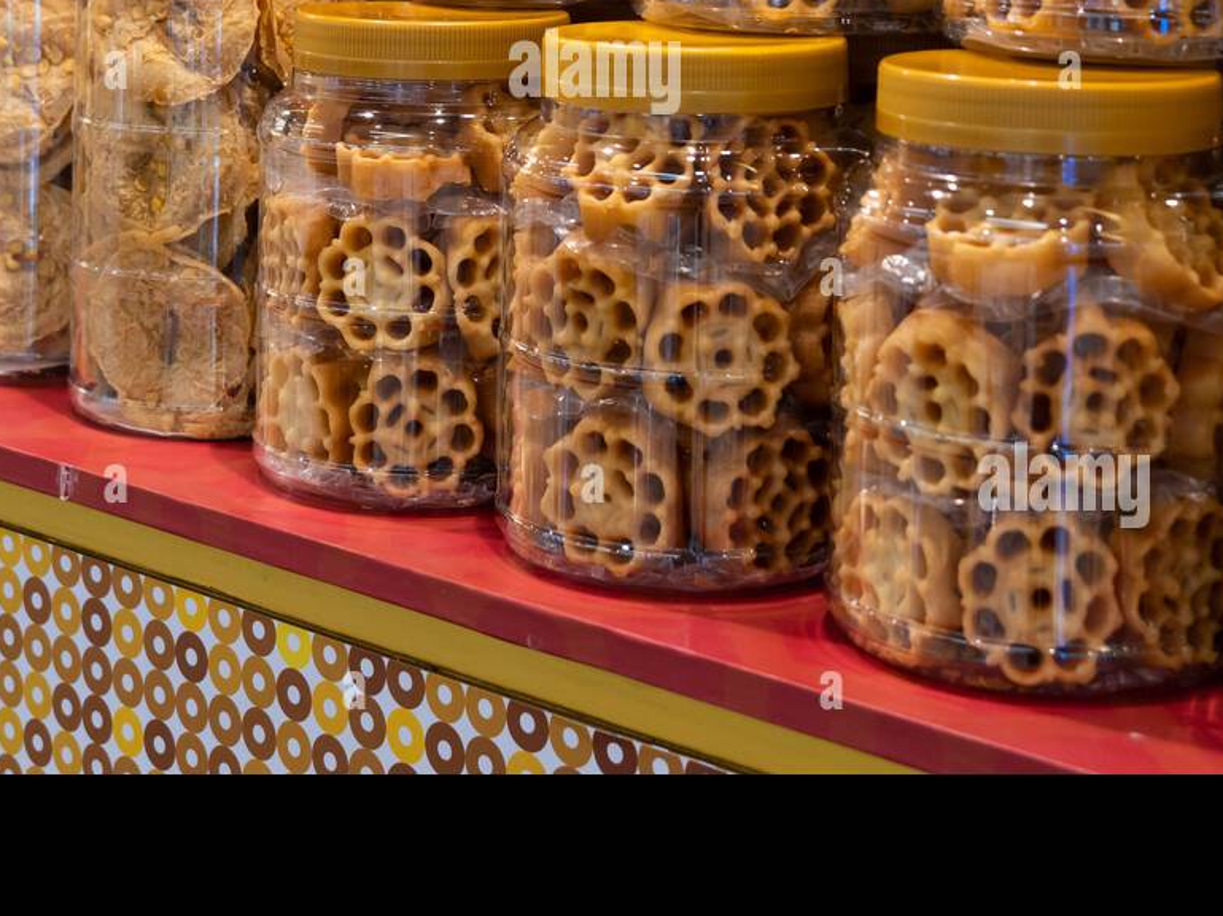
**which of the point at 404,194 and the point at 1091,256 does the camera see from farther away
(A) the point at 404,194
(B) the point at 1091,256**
A

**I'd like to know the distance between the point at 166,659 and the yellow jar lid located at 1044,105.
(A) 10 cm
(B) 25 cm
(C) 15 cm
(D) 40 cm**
D

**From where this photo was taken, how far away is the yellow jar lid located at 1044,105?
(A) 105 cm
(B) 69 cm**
A

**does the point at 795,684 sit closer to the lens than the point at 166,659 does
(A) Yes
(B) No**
A

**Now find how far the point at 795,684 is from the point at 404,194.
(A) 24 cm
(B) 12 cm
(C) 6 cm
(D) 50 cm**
A

